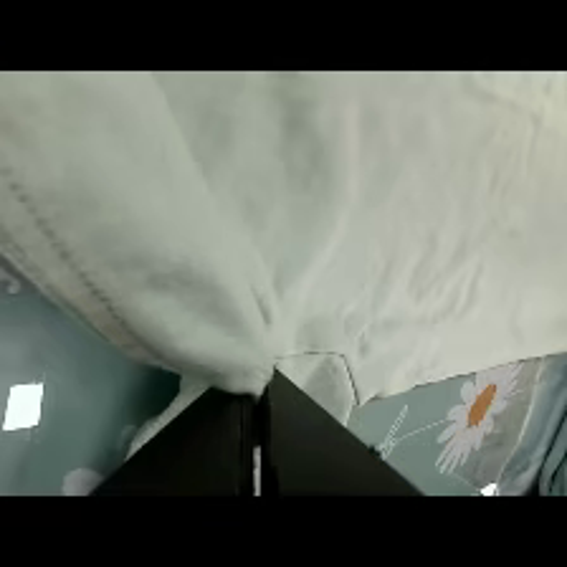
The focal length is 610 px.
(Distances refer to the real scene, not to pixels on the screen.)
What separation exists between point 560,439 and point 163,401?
1.996ft

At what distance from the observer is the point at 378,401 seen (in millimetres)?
345

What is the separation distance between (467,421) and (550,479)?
33.0 cm

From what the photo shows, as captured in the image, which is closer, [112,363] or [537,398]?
[112,363]

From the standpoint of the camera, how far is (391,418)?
0.367 meters

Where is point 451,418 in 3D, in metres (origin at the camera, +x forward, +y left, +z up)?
(0.439, -0.135, -0.091)

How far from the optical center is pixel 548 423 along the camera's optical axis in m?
0.635

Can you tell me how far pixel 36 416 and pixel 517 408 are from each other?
1.522 ft

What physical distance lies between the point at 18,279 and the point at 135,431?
0.260ft

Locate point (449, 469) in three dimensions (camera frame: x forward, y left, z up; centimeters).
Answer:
(48.1, -14.6, -14.0)

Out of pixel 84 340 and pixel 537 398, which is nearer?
pixel 84 340

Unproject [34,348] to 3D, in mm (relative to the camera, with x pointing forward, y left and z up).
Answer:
(178, 67, -16)

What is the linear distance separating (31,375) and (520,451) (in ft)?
1.802

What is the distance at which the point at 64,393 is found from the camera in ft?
0.629

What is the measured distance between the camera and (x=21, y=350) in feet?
0.575

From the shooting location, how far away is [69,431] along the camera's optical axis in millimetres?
199

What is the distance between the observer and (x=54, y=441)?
0.197 metres

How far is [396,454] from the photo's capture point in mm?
395

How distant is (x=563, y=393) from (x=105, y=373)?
56.3cm

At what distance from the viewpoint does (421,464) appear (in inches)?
17.08
